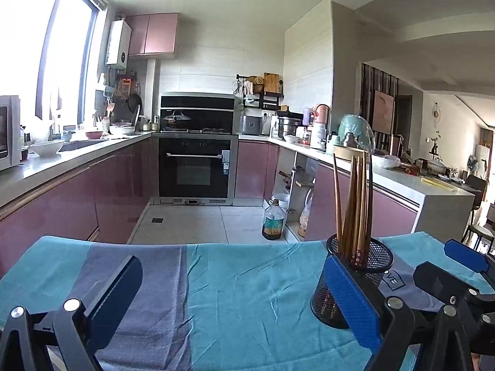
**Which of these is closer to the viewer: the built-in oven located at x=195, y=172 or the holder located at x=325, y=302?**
Pretty sure it's the holder.

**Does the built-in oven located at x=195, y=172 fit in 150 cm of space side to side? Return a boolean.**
true

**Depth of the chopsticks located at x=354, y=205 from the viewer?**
Close to 28.5 cm.

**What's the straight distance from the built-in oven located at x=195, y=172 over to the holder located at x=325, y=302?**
Roughly 218.8 cm.

